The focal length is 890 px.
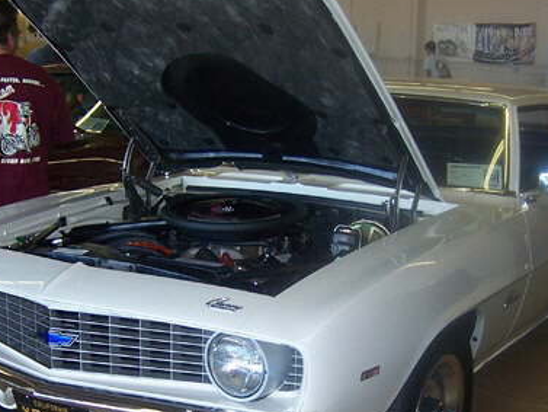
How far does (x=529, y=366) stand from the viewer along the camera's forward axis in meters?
4.24

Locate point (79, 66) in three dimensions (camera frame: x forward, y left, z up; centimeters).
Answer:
(360, 78, 56)

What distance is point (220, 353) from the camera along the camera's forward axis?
7.71ft

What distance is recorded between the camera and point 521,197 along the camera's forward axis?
3442 millimetres

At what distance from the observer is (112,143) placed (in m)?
5.47

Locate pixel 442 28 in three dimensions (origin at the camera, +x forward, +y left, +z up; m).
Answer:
(18.99, -3.56, 3.73)

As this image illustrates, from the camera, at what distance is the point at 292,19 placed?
2.83 metres

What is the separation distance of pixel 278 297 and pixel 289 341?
21 centimetres

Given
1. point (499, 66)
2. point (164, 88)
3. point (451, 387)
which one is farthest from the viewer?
point (499, 66)

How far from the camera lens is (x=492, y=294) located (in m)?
3.02

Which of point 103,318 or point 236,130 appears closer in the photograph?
point 103,318

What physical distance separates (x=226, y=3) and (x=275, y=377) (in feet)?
4.27

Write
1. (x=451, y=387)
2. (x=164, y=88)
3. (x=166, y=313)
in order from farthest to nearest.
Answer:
(x=164, y=88)
(x=451, y=387)
(x=166, y=313)

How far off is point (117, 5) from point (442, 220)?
1376 millimetres

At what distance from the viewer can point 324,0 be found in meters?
2.63

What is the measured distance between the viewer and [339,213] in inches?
143

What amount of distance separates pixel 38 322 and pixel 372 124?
133 cm

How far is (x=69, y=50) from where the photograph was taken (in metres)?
3.53

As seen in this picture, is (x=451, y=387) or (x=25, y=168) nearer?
(x=451, y=387)

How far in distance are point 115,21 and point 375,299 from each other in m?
1.52

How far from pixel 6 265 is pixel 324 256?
116cm

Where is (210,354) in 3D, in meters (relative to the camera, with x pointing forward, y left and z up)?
(2.36, 0.17, -0.40)

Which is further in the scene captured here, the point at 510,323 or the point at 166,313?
the point at 510,323
